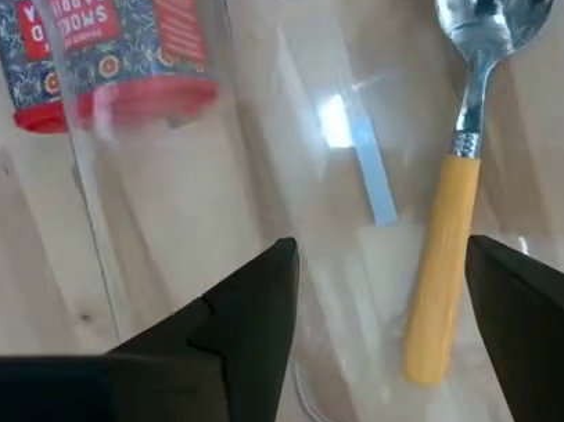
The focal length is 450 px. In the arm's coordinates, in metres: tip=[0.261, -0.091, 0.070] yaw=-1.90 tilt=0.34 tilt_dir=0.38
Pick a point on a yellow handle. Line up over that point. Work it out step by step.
Yellow handle: at (430, 317)
Spot straight below the gripper: (417, 211)
Error right in the image: about 0.007 m
Error up in the image: about -0.042 m
Image right, in the arm's axes = (cos(yaw), sin(yaw)) = (cos(-1.90), sin(-1.90)) = (-0.323, -0.946)
Image up, in the arm's axes = (-sin(yaw), cos(yaw)) = (0.946, -0.323)
Move = error right * image right + error up * image up = 0.007 * (-0.323, -0.946) + (-0.042) * (0.946, -0.323) = (-0.042, 0.007) m
Target = tip + move = (0.261, -0.091) + (-0.042, 0.007) = (0.219, -0.084) m
Distance to move = sqrt((-0.042)^2 + 0.007^2) = 0.043 m
Lined up already (within 0.02 m)? 0.043 >= 0.02, so no
